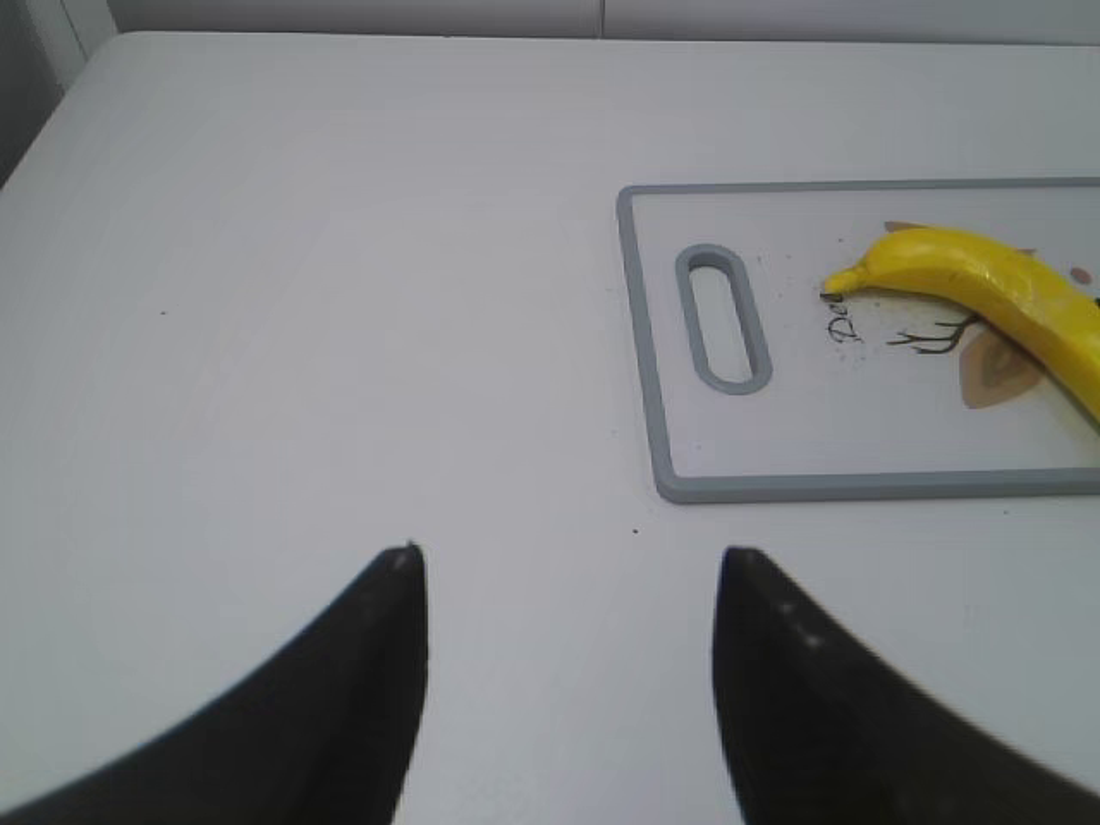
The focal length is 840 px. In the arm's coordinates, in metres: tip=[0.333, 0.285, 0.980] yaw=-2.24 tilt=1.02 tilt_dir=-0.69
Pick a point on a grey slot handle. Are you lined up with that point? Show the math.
Grey slot handle: at (722, 320)
Spot straight below the gripper: below the picture
Error right in the picture ≈ 0.096 m
Error up in the picture ≈ 0.267 m
Picture right, in the arm's axes = (cos(yaw), sin(yaw)) = (cos(-2.24), sin(-2.24)) = (-0.620, -0.784)
Picture up, in the arm's axes = (-sin(yaw), cos(yaw)) = (0.784, -0.620)
Move = error right × picture right + error up × picture up = 0.096 × (-0.620, -0.784) + 0.267 × (0.784, -0.620) = (0.150, -0.241) m
New position = tip + move = (0.333, 0.285) + (0.150, -0.241) = (0.483, 0.044) m
Distance to move = √(0.150² + (-0.241)²) = 0.284 m
Lined up (within 0.02 m)? 0.284 ≥ 0.02, so no
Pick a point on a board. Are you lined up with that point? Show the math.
Board: at (662, 380)
Spot straight below the gripper: below the picture
Error right in the picture ≈ 0.059 m
Error up in the picture ≈ 0.220 m
Picture right, in the arm's axes = (cos(yaw), sin(yaw)) = (cos(-2.24), sin(-2.24)) = (-0.620, -0.784)
Picture up, in the arm's axes = (-sin(yaw), cos(yaw)) = (0.784, -0.620)
Move = error right × picture right + error up × picture up = 0.059 × (-0.620, -0.784) + 0.220 × (0.784, -0.620) = (0.136, -0.183) m
New position = tip + move = (0.333, 0.285) + (0.136, -0.183) = (0.469, 0.102) m
Distance to move = √(0.136² + (-0.183)²) = 0.228 m
Lined up (within 0.02 m)? 0.228 ≥ 0.02, so no
